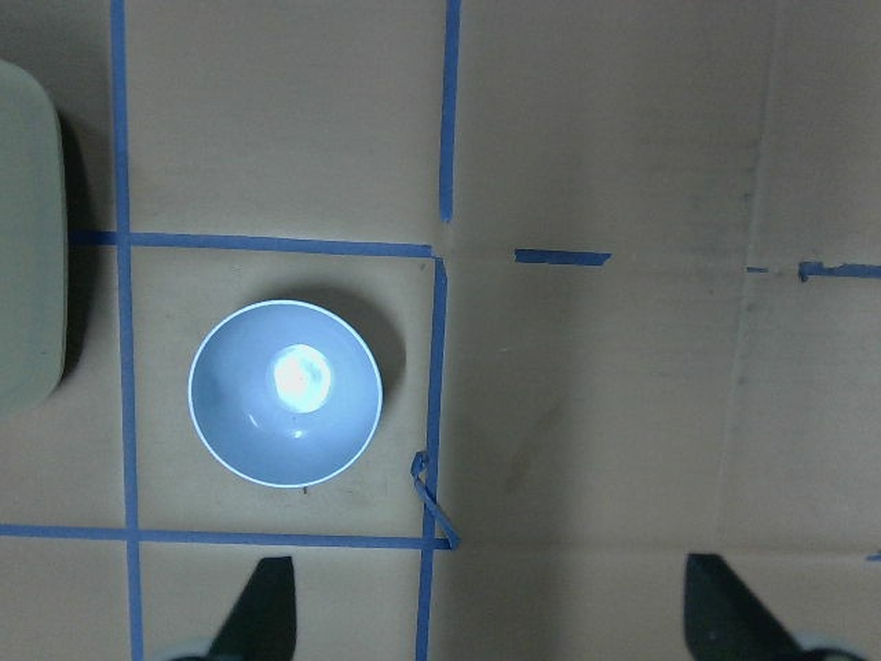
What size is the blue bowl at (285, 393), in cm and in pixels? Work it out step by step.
True size ~ 13.6 cm
Opposite edges: (189, 393), (381, 393)
Size in the image = 381 - 189 = 192 px
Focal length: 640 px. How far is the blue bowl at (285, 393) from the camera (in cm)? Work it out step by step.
Depth = focal length * true size / size in the image = 640 * 13.6 / 192 = 45.3 cm
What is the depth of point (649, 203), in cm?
48.0
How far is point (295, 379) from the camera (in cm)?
49.4
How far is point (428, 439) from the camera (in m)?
0.507
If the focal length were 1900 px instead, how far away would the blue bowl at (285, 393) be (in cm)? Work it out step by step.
Depth = focal length * true size / size in the image = 1900 * 13.6 / 192 = 134.6 cm
